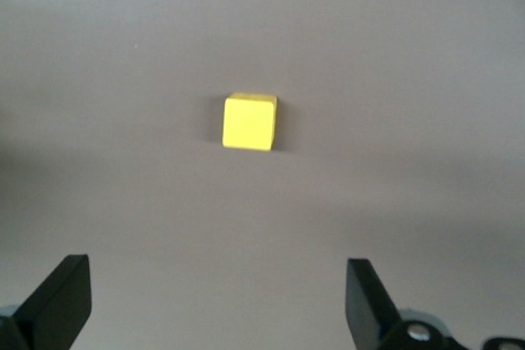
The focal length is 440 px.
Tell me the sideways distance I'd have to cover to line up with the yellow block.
12 mm to the right
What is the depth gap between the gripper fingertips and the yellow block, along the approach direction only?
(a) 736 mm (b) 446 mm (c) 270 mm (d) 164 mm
c
